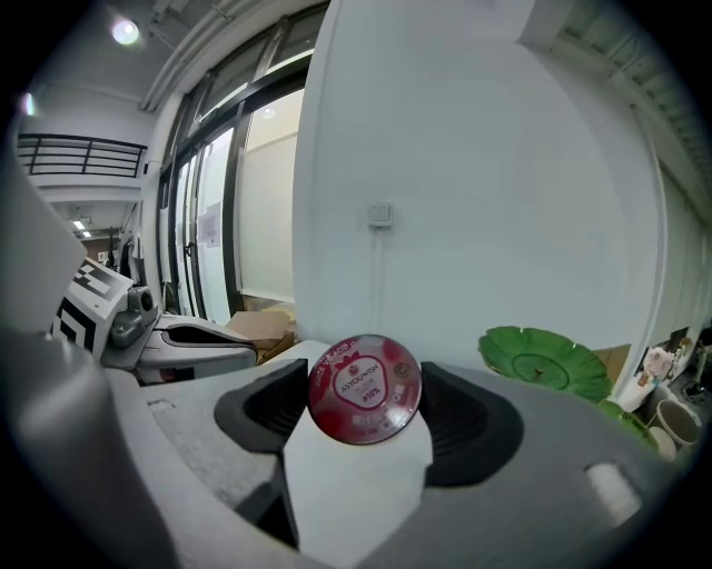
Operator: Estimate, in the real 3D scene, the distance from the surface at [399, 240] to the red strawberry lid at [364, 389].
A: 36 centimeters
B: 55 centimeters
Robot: B: 55 centimeters
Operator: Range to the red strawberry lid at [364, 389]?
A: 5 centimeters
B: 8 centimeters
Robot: B: 8 centimeters
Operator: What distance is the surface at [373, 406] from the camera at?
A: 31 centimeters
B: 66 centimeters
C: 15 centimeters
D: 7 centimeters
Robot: D: 7 centimeters
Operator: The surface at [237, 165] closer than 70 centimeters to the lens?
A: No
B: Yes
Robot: A: No
